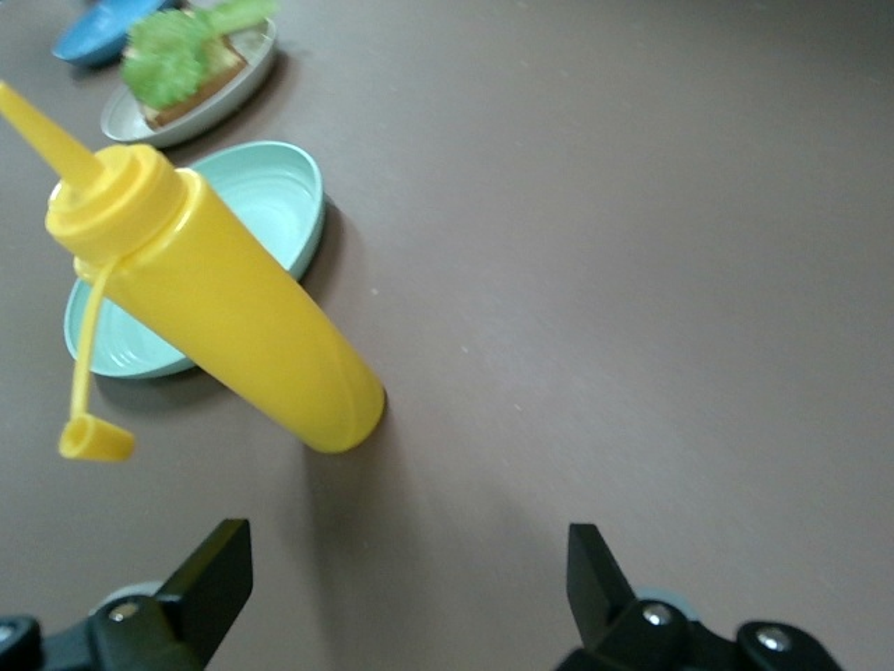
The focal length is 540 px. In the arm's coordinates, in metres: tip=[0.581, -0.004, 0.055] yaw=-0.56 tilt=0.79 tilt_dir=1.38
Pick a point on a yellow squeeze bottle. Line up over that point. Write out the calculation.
Yellow squeeze bottle: pixel (150, 234)
Going straight down, the gripper lands at: (473, 572)
Error right in the picture ≈ -0.048 m
Error up in the picture ≈ 0.067 m
Picture right, in the arm's axes = (cos(yaw), sin(yaw)) = (cos(-0.56), sin(-0.56)) = (0.847, -0.531)
Picture up, in the arm's axes = (-sin(yaw), cos(yaw)) = (0.531, 0.847)
Move = error right * picture right + error up * picture up = -0.048 * (0.847, -0.531) + 0.067 * (0.531, 0.847) = (-0.005, 0.082) m
New position = tip + move = (0.581, -0.004) + (-0.005, 0.082) = (0.576, 0.078) m
Distance to move = sqrt((-0.005)^2 + 0.082^2) = 0.082 m
Lined up before moving (within 0.02 m)? 0.082 >= 0.02, so no
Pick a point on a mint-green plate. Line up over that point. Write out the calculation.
Mint-green plate: pixel (268, 182)
Going straight down, the gripper lands at: (473, 572)
Error right in the picture ≈ -0.145 m
Error up in the picture ≈ 0.280 m
Picture right, in the arm's axes = (cos(yaw), sin(yaw)) = (cos(-0.56), sin(-0.56)) = (0.847, -0.531)
Picture up, in the arm's axes = (-sin(yaw), cos(yaw)) = (0.531, 0.847)
Move = error right * picture right + error up * picture up = -0.145 * (0.847, -0.531) + 0.280 * (0.531, 0.847) = (0.026, 0.314) m
New position = tip + move = (0.581, -0.004) + (0.026, 0.314) = (0.607, 0.310) m
Distance to move = sqrt(0.026^2 + 0.314^2) = 0.315 m
Lined up before moving (within 0.02 m)? 0.315 >= 0.02, so no
